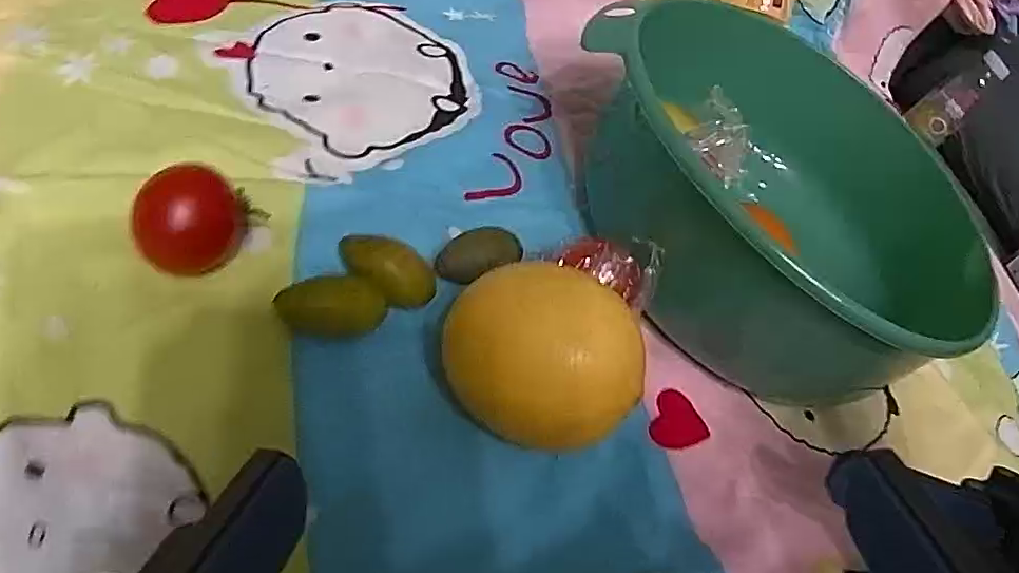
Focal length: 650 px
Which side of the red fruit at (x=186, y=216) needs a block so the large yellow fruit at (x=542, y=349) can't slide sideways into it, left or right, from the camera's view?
right
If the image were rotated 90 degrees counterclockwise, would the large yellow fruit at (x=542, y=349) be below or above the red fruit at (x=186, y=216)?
above
